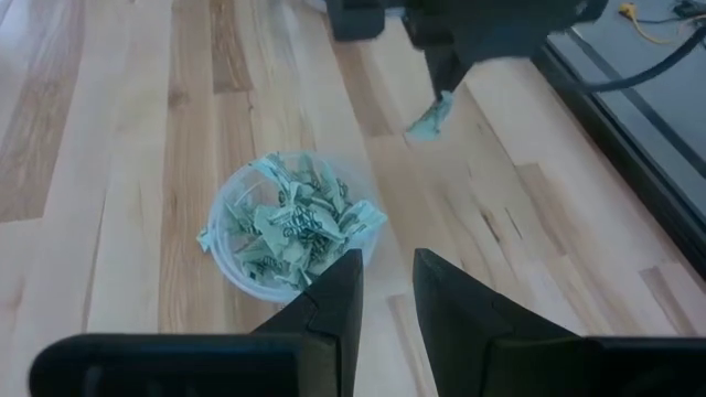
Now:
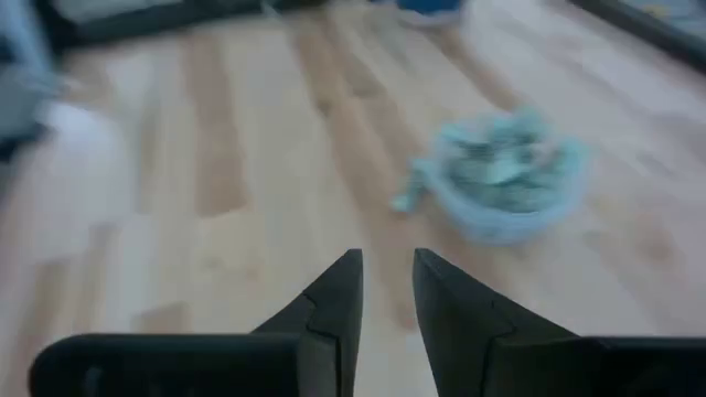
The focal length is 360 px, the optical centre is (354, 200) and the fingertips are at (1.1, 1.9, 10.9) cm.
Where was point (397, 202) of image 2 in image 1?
[205, 236]
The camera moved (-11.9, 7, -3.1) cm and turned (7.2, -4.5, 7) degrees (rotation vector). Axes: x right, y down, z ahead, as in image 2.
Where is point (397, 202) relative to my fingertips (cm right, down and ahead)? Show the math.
In image 1: (205, 236)
Lens distortion: small
Corrected for the turn = (205, 236) rotated by (-7.2, 4.5, -7) degrees = (242, 297)
Disparity in x = 242 - 397 = -155 px
Pixels from centre = 242 - 354 = -112 px
Depth = (focal length * move right - pixels from centre * move ahead) / disparity = (360 * (-11.9) - (-112) * (-3.1)) / (-155) = (-4284 - 347.2) / (-155) = -4631.2 / (-155) = 29.9 cm
Right of the camera = (x - centre x) * depth / focal length = (397 - 354) * 29.9 / 360 = 3.6 cm
Down from the camera = (y - centre y) * depth / focal length = (202 - 200) * 29.9 / 360 = 0.2 cm
From the fingertips = (right, down, depth) - fingertips = (3.6, 0.2, 29.9) - (1.1, 1.9, 10.9) = (2.5, -1.7, 19.0) cm
Is that point where the fingertips would close? no
